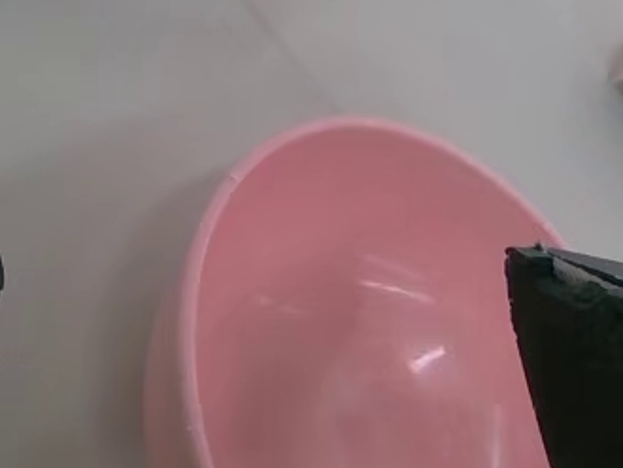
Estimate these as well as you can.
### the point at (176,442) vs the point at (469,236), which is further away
point at (469,236)

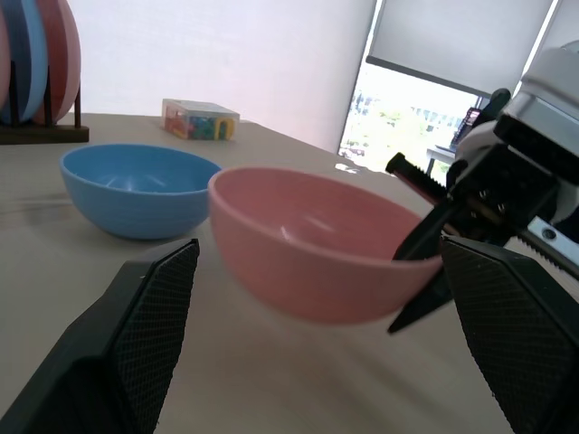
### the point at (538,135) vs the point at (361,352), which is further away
point at (361,352)

